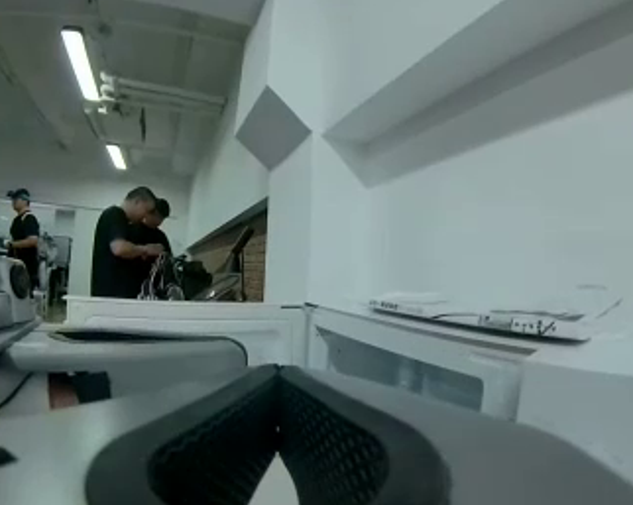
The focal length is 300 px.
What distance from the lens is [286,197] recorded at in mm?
1049

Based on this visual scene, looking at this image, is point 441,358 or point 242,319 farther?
point 242,319

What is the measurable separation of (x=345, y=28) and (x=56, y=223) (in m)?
6.441

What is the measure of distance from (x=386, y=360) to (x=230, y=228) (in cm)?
224.4

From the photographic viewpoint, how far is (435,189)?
27.64 inches

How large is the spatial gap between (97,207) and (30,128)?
6.786 feet

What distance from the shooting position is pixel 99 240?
5.139 feet

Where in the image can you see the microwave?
[447, 370]

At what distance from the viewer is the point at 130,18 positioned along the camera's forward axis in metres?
1.903

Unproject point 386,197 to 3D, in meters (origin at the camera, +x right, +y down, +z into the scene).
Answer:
(0.208, -0.161, 0.865)

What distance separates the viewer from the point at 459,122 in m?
0.629

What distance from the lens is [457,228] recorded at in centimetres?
64.3

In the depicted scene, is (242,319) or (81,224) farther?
(81,224)

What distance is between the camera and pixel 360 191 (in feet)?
3.030

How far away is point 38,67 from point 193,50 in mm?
2415

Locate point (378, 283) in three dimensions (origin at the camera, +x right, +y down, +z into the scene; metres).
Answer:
(0.184, 0.094, 0.881)

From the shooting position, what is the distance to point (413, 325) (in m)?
0.297

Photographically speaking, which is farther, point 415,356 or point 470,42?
point 470,42
